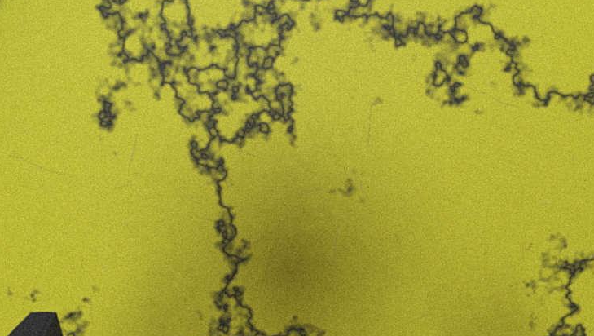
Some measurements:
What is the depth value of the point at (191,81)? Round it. 8 inches.
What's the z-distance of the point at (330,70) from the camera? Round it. 8 inches.
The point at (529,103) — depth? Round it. 8 inches.
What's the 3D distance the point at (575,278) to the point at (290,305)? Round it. 5 inches.
